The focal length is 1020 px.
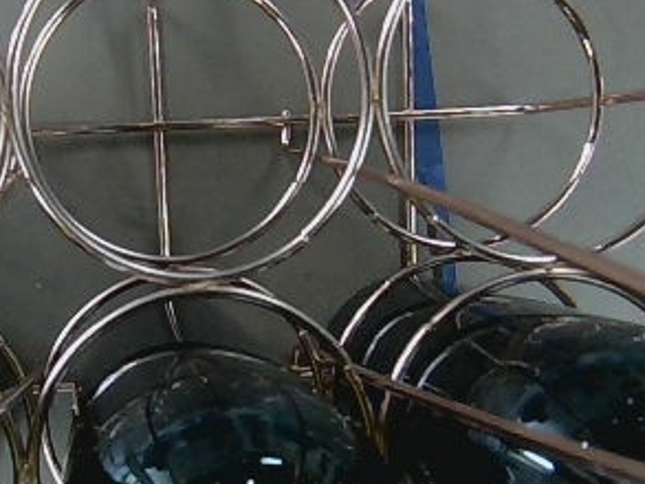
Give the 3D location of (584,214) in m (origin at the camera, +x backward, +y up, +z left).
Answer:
(-0.387, 0.009, -0.094)

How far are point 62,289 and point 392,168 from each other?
0.123 m

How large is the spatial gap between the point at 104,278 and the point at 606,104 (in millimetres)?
189

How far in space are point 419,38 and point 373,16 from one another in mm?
18

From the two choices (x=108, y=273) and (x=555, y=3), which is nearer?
(x=108, y=273)

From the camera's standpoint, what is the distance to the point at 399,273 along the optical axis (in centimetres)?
36.5

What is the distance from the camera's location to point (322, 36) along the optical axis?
0.362 metres

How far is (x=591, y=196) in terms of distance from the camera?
387 millimetres

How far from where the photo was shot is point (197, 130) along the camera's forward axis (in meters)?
0.354

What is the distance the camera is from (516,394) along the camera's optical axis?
22.1cm

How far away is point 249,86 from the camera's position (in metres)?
0.358

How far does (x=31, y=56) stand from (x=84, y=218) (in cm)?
5.7

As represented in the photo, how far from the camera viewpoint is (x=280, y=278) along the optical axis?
363mm

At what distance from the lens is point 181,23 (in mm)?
352

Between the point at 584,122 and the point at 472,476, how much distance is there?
0.197 m

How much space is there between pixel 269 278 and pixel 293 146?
47mm

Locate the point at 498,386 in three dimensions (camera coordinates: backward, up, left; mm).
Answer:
(-225, -31, -38)

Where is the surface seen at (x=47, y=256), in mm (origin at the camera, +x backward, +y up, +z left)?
(-343, -5, 94)

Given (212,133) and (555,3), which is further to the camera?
(555,3)

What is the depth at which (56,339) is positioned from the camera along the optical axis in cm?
34.6
